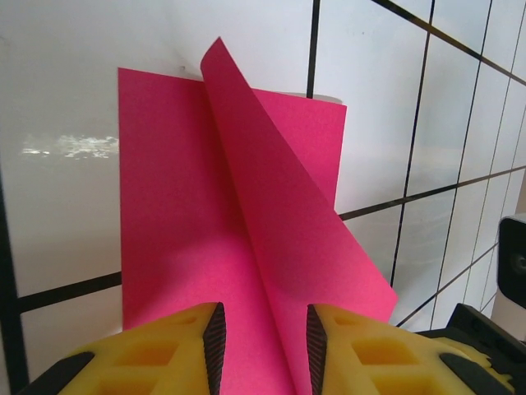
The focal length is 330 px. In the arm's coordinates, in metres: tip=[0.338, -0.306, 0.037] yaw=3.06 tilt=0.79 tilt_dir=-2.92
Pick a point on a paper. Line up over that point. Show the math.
Paper: at (279, 214)
Where the gripper would land: (213, 285)
Gap right in the picture ~ 0.012 m
Gap up in the picture ~ 0.027 m
Picture right, in the arm's axes = (cos(yaw), sin(yaw)) = (cos(3.06), sin(3.06)) = (-0.997, 0.082)
Picture up, in the arm's axes = (-sin(yaw), cos(yaw)) = (-0.082, -0.997)
Move = gap right * picture right + gap up * picture up = 0.012 * (-0.997, 0.082) + 0.027 * (-0.082, -0.997) = (-0.014, -0.026) m
Target = tip + move = (0.338, -0.306) + (-0.014, -0.026) = (0.324, -0.332) m
Distance to move = sqrt((-0.014)**2 + (-0.026)**2) = 0.030 m
Lined up to begin with (within 0.02 m)? 0.030 >= 0.02, so no
